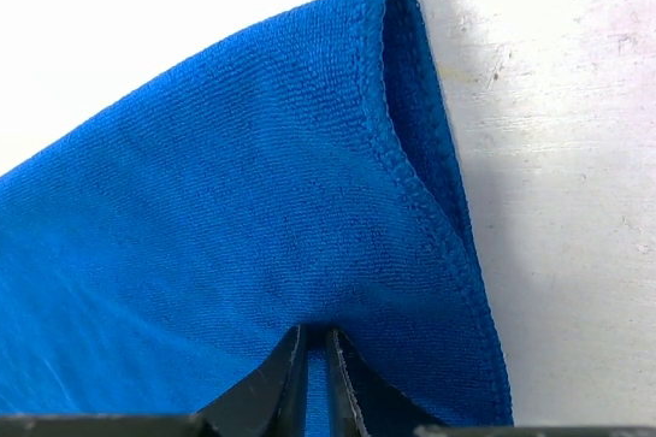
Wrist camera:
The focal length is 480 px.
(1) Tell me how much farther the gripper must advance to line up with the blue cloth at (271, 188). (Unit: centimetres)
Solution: 2.5 cm
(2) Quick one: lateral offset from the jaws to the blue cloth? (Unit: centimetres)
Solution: left 1.3 cm
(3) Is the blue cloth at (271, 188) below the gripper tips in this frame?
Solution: no
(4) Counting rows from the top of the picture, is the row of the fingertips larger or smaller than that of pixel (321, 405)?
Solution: smaller
